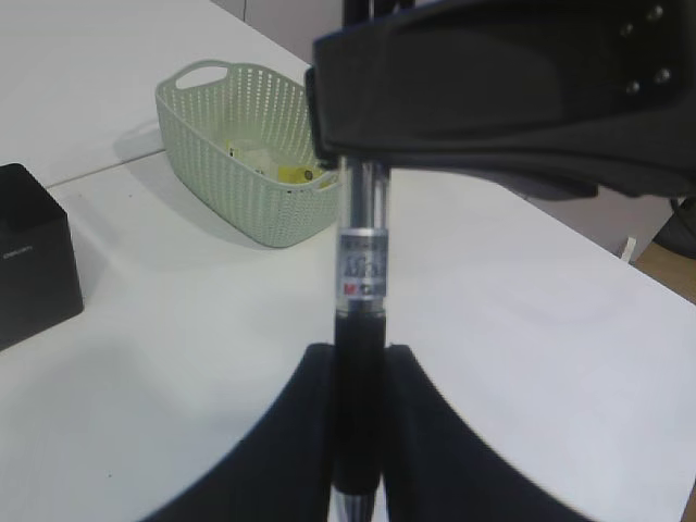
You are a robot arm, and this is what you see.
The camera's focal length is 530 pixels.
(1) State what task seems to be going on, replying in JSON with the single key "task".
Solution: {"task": "holding a slim object upright above the table, perhaps to move it somewhere"}
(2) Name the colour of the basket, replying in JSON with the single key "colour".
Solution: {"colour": "light green"}
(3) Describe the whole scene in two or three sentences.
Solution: A dark gripper is holding a slim upright object with a clear, labelled section and a black section above a white table. A container with handles and some items inside stands towards the back of the table. A black box-like object is partly visible at the left edge.
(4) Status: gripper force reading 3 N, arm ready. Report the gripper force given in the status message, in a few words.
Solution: 3 N
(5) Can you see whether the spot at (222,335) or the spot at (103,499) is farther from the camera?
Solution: The spot at (222,335).
